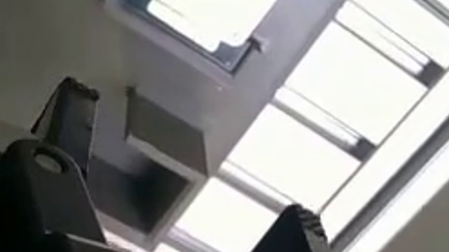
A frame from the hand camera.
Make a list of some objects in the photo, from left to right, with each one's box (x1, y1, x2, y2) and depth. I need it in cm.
- square white light: [228, 107, 358, 210]; 29.7 cm
- square white light: [286, 24, 425, 143]; 27.8 cm

